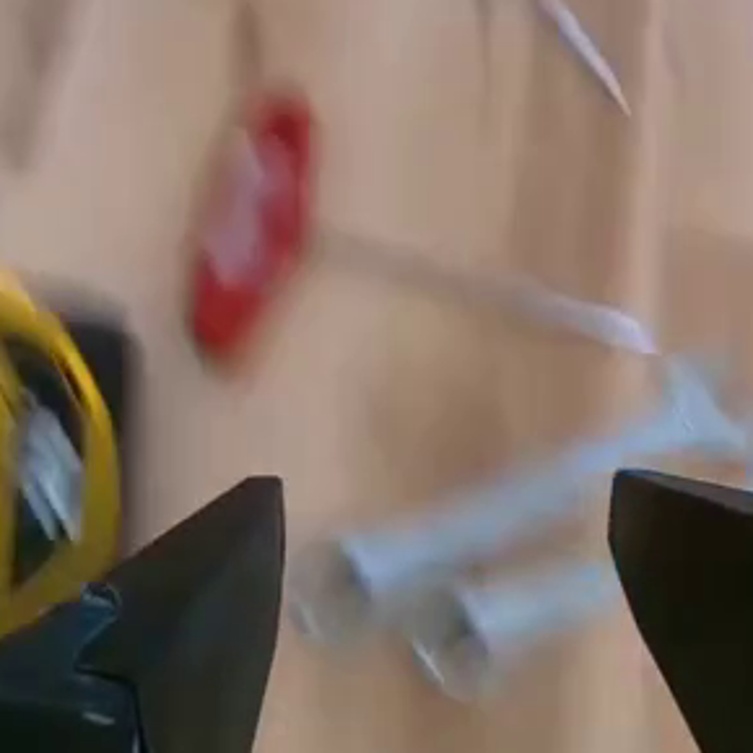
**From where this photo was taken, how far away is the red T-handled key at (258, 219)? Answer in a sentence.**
The range from the camera to the red T-handled key at (258, 219) is 0.221 m.

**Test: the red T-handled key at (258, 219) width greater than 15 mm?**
Yes.

